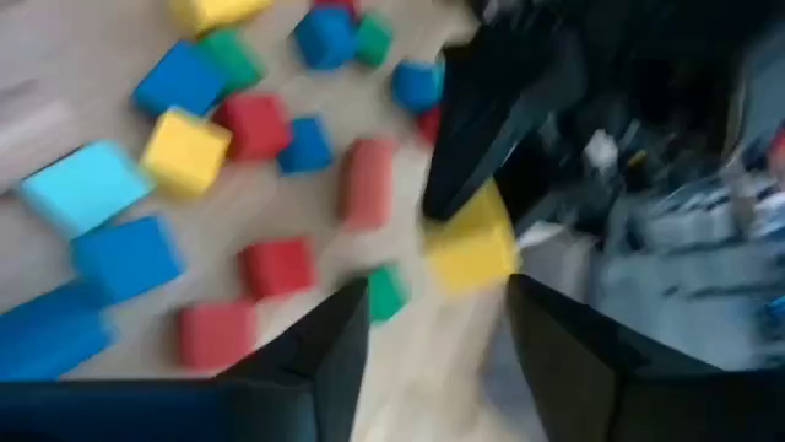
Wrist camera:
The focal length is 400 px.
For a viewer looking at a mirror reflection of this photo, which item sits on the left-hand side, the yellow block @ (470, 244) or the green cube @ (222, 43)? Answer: the yellow block
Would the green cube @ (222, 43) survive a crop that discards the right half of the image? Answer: yes
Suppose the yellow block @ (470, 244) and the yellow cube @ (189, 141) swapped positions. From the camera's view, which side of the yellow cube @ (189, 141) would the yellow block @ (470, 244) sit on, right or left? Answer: left
